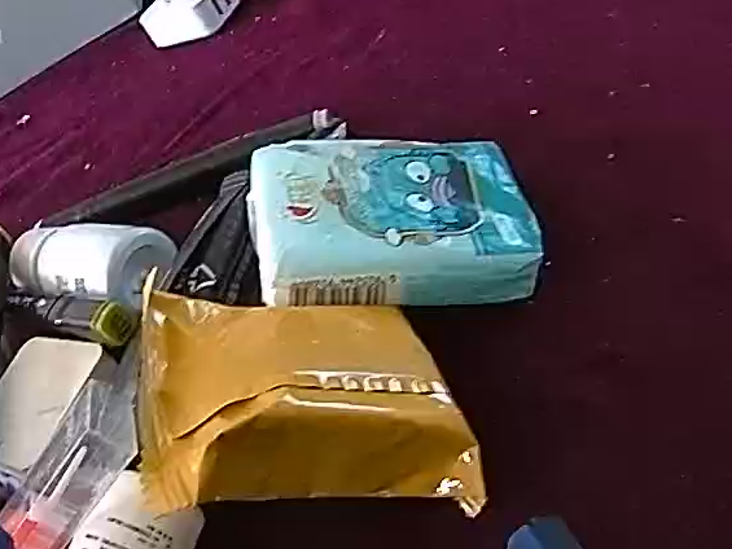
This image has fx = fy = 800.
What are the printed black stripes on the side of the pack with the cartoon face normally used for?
Scanning at a checkout
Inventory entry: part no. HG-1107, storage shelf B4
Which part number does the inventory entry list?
HG-1107
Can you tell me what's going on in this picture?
A jumble of small items, including a shiny yellow packet, a teal pack with a cartoon face and a white bottle, lies on a dark maroon cloth.
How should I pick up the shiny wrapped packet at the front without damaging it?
Grip it gently around the middle so the thin wrapper doesn't tear.
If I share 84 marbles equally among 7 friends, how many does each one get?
Each friend gets 12 marbles.
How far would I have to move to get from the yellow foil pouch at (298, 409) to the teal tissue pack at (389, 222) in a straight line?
66 millimetres
